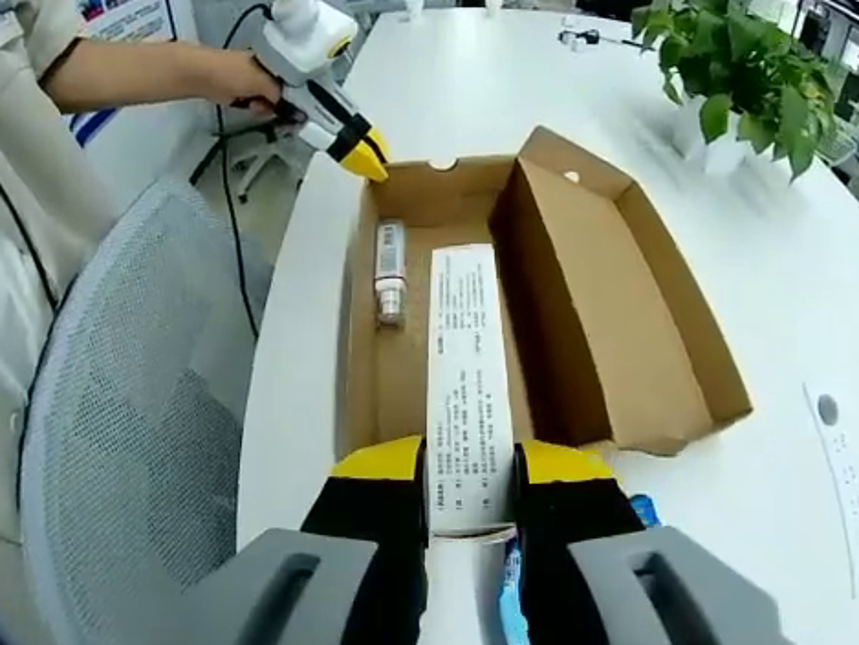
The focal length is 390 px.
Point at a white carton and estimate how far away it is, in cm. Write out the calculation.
Location: (469, 385)
Opposite edges: (428, 391), (509, 390)
Span in the image = √((509 - 428)² + (391 - 390)²) = 81 px
True span ≈ 2.5 cm
Depth = focal length × true span / span in the image = 390 × 2.5 / 81 = 12.0 cm
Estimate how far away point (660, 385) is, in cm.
25.9
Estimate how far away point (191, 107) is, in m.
1.549
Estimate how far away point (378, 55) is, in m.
0.870
